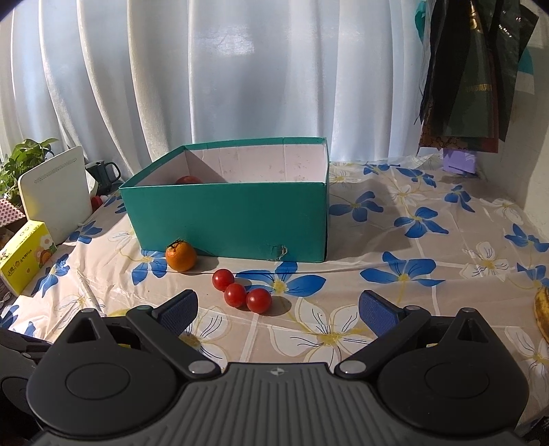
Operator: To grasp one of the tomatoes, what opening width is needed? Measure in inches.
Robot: About 0.9 in
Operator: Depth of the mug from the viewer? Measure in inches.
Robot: About 23.2 in
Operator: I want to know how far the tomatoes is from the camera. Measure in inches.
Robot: About 10.3 in
